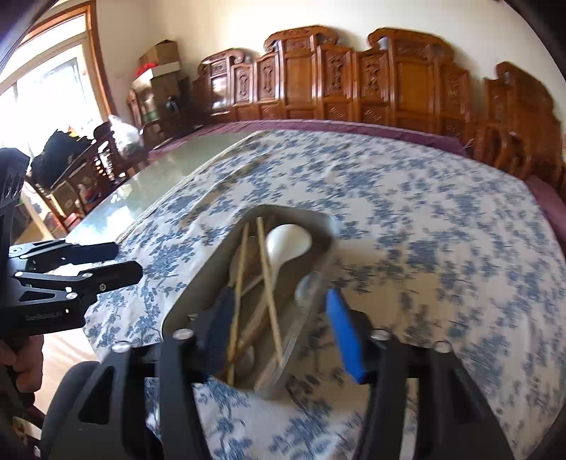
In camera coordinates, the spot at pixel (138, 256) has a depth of 33.6 cm.
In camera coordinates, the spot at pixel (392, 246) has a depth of 27.2 cm.
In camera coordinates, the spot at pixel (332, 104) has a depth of 111.7 cm.
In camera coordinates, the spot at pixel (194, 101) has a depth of 158.9 cm.
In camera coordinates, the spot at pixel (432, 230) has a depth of 28.0 cm.
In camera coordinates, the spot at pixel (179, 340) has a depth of 7.0 cm.
